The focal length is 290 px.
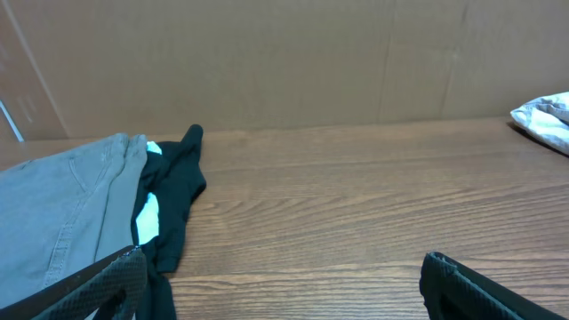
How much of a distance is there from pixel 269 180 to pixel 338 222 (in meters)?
0.14

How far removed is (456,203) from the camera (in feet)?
1.27

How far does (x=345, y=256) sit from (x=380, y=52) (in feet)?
1.36

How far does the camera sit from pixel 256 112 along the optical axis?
607mm

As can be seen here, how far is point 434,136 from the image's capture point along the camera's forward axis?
566mm

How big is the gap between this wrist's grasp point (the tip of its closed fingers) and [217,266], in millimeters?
239

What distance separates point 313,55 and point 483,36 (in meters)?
0.34

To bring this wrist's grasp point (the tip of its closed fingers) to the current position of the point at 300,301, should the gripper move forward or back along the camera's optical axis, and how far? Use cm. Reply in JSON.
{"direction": "forward", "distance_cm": 17.4}

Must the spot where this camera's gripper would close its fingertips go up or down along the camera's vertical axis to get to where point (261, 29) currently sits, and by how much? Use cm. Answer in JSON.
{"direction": "up", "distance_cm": 27.2}

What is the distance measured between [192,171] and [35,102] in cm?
40.0

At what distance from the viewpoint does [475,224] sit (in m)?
0.35

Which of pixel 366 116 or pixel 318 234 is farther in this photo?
pixel 366 116

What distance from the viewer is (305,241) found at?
335mm

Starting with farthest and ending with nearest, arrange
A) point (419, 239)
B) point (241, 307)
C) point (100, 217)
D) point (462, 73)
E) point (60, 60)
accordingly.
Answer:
point (462, 73), point (60, 60), point (419, 239), point (100, 217), point (241, 307)

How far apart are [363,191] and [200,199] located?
23.4 centimetres

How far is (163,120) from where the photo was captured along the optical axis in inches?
23.78

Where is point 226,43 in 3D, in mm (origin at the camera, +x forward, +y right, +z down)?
(532, -110, -218)

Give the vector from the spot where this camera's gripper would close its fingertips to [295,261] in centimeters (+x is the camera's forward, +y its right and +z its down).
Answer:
(21.5, 1.2, 7.5)

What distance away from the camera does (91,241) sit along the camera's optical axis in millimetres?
283

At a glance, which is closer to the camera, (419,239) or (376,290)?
(376,290)

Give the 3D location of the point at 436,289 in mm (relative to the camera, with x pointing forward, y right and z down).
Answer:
(87, 46, 39)

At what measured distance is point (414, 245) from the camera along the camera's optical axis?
0.33 m

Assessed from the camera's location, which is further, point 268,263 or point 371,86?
point 371,86

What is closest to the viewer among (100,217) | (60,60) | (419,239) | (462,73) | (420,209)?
(100,217)

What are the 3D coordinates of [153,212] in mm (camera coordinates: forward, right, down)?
(317, -146, 56)

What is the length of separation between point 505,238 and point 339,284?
20.7cm

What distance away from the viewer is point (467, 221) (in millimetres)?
355
